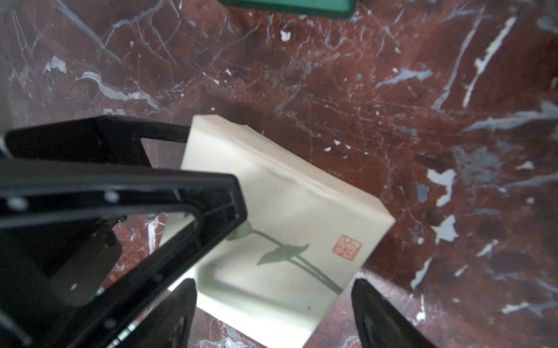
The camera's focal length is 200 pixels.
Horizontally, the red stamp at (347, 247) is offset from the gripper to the right.
